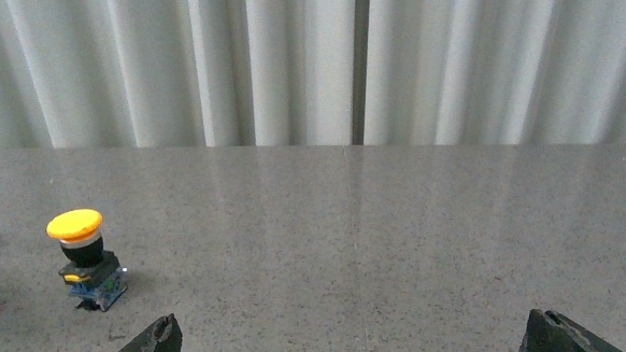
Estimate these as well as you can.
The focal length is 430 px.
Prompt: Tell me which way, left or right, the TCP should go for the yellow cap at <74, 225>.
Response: Left

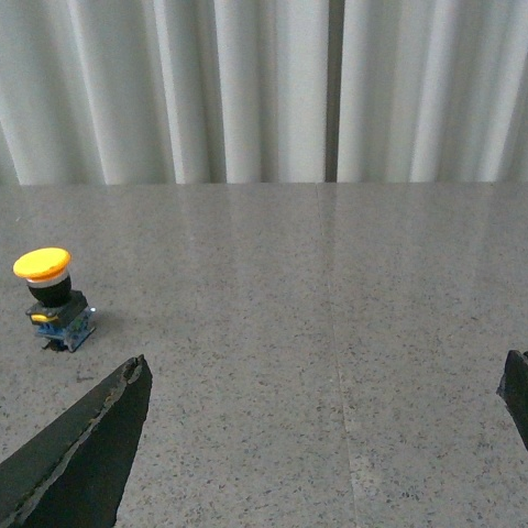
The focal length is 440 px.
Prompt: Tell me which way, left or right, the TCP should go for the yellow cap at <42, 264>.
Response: Left

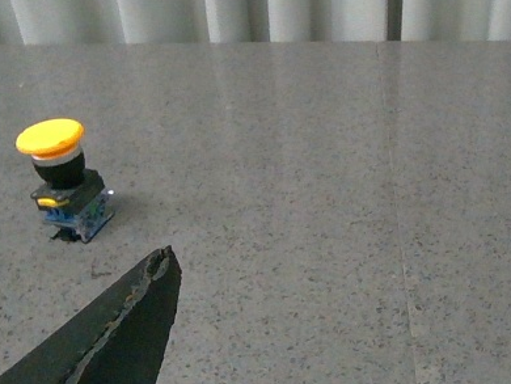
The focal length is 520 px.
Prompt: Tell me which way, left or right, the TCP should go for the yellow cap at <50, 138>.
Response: Left

